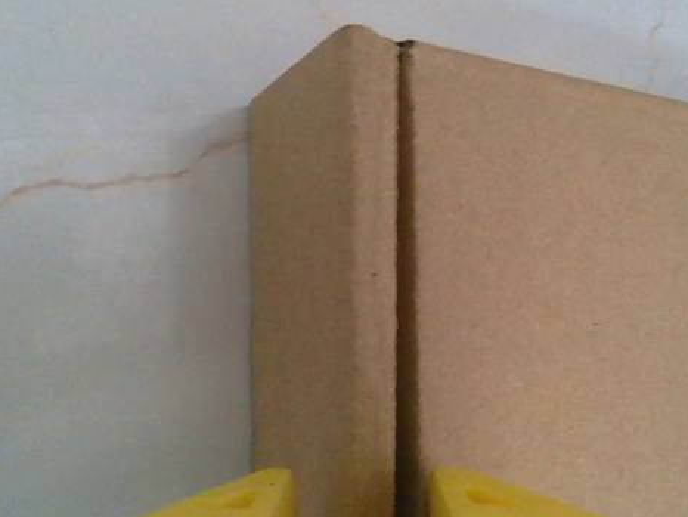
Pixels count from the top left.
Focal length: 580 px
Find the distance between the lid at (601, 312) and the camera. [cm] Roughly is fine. 11
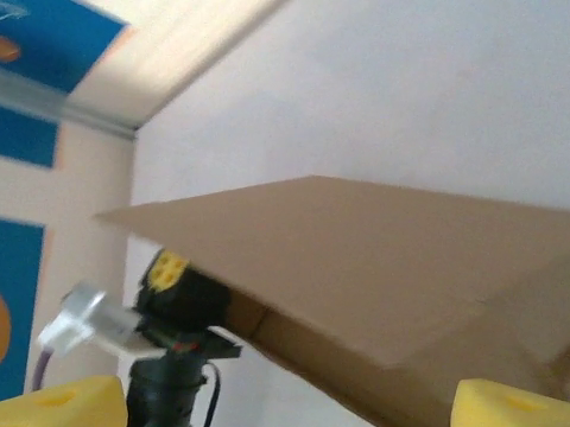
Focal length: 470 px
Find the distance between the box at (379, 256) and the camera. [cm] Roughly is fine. 21
